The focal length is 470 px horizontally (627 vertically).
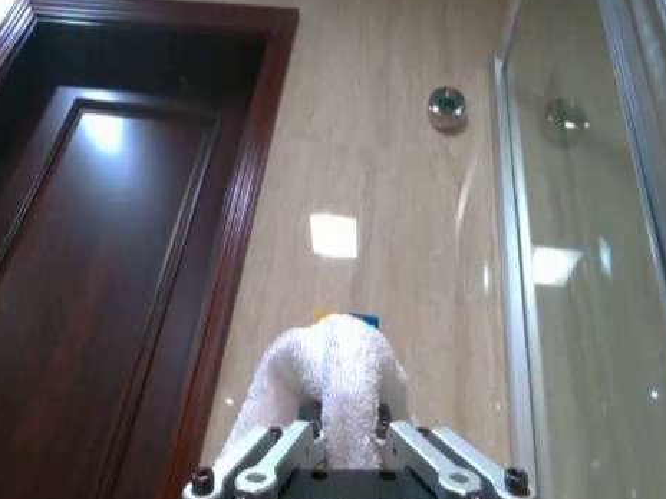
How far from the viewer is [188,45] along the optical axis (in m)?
1.278

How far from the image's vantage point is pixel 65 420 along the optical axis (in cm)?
89.4

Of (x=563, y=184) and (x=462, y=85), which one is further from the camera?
(x=462, y=85)

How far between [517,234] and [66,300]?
95.9cm

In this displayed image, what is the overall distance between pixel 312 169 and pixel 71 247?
58.7cm

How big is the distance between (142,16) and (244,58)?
295 mm

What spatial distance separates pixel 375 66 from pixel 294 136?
0.268m

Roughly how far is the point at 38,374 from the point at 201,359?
1.305 ft

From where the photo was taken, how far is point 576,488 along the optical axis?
0.663m

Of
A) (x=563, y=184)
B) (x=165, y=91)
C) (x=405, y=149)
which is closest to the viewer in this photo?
(x=563, y=184)

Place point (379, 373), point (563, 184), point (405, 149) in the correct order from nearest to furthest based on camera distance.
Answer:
point (379, 373) → point (563, 184) → point (405, 149)

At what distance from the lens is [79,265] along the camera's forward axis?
1057 mm

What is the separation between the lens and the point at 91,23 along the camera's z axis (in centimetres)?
127.9

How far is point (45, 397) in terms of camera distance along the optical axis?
0.915m

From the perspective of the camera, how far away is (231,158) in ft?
3.940

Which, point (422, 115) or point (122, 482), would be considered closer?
point (122, 482)

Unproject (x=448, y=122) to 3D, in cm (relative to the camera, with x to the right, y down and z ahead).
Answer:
(26.4, -21.9, 108.5)

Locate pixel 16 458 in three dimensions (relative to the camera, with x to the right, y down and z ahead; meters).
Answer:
(-0.608, 0.300, 0.863)

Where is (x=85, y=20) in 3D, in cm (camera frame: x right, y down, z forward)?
(-68.9, -47.7, 128.0)

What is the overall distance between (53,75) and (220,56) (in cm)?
51.3

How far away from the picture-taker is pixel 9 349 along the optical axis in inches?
37.99

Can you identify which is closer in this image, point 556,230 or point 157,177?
point 556,230

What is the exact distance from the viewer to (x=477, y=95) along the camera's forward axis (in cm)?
113.7
